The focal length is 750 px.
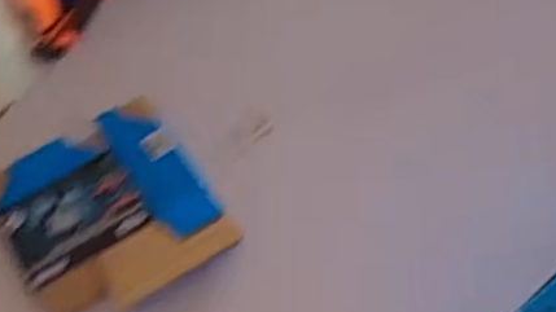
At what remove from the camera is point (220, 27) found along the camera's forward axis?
0.790 meters

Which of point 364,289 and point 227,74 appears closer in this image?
point 227,74

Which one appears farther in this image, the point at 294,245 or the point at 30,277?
the point at 294,245

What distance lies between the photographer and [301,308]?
3.457 ft

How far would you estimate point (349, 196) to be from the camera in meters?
0.985

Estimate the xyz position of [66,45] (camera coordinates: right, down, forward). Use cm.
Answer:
(-26.8, -14.1, 97.8)

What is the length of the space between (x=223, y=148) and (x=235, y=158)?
21mm

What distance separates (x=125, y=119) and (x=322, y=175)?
255 millimetres

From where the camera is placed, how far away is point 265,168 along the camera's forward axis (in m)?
0.960

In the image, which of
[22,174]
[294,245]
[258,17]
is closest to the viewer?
[258,17]

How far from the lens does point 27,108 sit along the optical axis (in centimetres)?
95.7

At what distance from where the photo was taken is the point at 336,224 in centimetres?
100.6

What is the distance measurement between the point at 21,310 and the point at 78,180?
151 millimetres

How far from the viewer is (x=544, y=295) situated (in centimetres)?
51.6

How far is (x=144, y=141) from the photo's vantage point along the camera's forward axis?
2.917 feet

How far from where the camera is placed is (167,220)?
828 mm

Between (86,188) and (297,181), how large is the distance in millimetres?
267

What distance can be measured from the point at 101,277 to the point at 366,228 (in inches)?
14.75

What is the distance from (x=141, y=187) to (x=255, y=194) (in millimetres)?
181

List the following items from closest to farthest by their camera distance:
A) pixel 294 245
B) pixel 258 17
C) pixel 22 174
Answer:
pixel 258 17, pixel 22 174, pixel 294 245

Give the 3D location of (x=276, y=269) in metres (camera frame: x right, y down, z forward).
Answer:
(-0.001, 0.154, 1.029)

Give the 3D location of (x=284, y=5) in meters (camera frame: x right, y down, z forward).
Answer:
(0.007, -0.156, 0.775)
